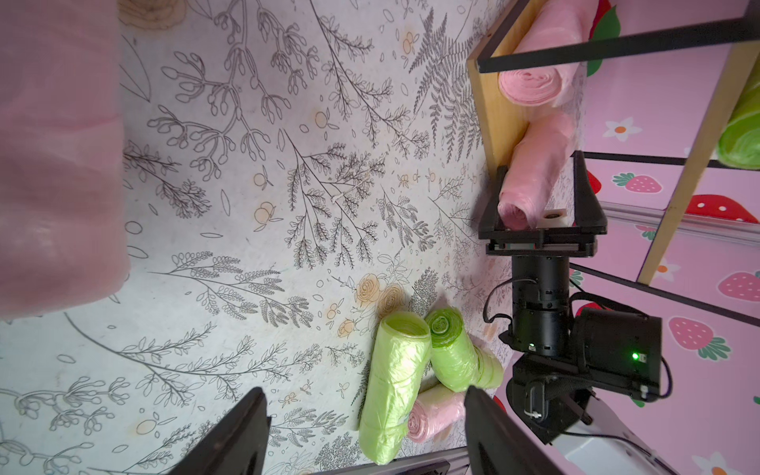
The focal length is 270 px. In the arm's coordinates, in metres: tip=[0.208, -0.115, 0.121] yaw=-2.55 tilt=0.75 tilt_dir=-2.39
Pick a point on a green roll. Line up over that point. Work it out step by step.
Green roll: pixel (402, 343)
Where the gripper would land: (255, 283)
Error right in the image ≈ 0.105 m
Error up in the image ≈ -0.082 m
Image right, in the arm's axes = (cos(yaw), sin(yaw)) = (cos(-2.55), sin(-2.55)) = (-0.830, -0.558)
Image up, in the arm's axes = (-sin(yaw), cos(yaw)) = (0.558, -0.830)
Move = error right × image right + error up × image up = 0.105 × (-0.830, -0.558) + (-0.082) × (0.558, -0.830) = (-0.133, 0.009) m
Goal = tip + move = (0.208, -0.115) + (-0.133, 0.009) = (0.075, -0.106) m
Distance to move = √((-0.133)² + 0.009²) = 0.133 m
Lined up before moving (within 0.02 m)? 0.133 ≥ 0.02, so no
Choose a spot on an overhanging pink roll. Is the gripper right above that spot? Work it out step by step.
Overhanging pink roll: pixel (544, 147)
Where the gripper would land: (255, 283)
Error right in the image ≈ 0.311 m
Error up in the image ≈ 0.073 m
Image right, in the arm's axes = (cos(yaw), sin(yaw)) = (cos(-2.55), sin(-2.55)) = (-0.830, -0.558)
Image up, in the arm's axes = (-sin(yaw), cos(yaw)) = (0.558, -0.830)
Move = error right × image right + error up × image up = 0.311 × (-0.830, -0.558) + 0.073 × (0.558, -0.830) = (-0.217, -0.234) m
Goal = tip + move = (0.208, -0.115) + (-0.217, -0.234) = (-0.009, -0.349) m
Distance to move = √((-0.217)² + (-0.234)²) = 0.319 m
Lined up (within 0.02 m)? 0.319 ≥ 0.02, so no
